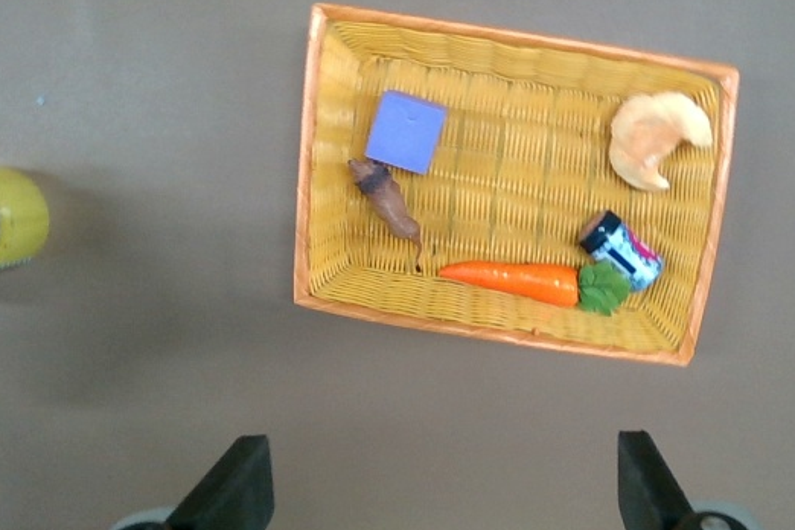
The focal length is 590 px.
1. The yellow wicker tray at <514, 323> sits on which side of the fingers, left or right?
right
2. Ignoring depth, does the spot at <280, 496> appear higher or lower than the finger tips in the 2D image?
lower
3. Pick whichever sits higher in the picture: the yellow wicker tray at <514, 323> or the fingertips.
the yellow wicker tray at <514, 323>
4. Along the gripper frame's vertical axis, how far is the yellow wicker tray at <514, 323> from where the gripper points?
down: 8.3 cm
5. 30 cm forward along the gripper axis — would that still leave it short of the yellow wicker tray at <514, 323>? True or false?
true
